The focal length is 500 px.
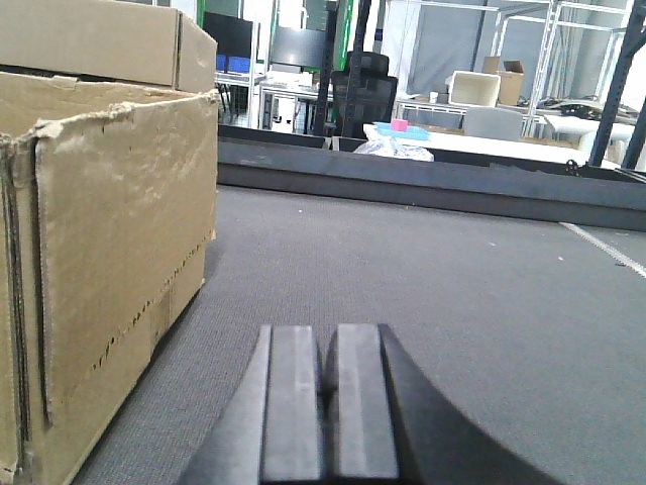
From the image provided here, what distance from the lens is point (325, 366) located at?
9.7cm

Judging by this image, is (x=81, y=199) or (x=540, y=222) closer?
(x=81, y=199)

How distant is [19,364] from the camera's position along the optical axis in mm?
210

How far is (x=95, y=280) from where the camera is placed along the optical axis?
25.1 centimetres

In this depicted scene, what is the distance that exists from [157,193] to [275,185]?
1.878 feet

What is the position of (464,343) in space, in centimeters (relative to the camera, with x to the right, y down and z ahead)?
(13.2, 10.9, 46.6)

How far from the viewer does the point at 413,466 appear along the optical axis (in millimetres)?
67

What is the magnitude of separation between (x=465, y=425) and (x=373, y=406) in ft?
0.050

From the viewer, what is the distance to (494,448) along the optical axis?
0.237 ft

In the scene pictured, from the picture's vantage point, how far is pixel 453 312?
52.1 centimetres

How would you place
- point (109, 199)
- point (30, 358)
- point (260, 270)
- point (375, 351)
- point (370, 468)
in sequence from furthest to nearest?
point (260, 270) > point (109, 199) > point (30, 358) > point (375, 351) > point (370, 468)

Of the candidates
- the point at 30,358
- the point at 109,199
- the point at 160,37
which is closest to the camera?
the point at 30,358

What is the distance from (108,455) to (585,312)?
49.0cm

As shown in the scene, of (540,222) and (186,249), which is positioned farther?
(540,222)

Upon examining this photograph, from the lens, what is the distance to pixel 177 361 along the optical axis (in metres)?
0.388

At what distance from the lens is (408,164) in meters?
0.882

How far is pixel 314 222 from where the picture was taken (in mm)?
753

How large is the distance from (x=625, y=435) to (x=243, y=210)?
0.561 m

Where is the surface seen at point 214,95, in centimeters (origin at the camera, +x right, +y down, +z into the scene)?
(-9.5, -11.5, 44.2)

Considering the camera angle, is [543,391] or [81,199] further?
[543,391]

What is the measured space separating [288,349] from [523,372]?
38.7 cm

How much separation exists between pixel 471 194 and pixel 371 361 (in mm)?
844

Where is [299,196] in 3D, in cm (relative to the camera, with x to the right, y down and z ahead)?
(-4.1, -5.2, 88.2)
